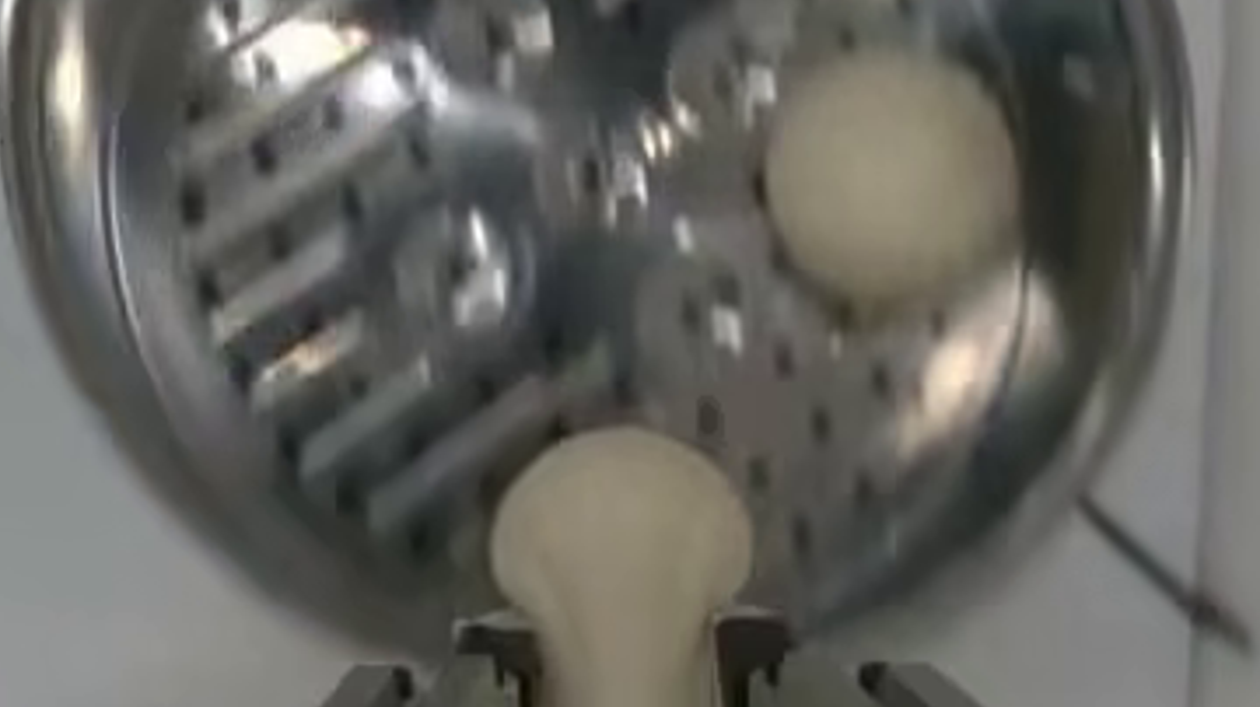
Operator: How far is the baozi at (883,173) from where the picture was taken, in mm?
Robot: roughly 331 millimetres
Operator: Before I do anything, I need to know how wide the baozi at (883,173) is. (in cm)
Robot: roughly 7.0 centimetres
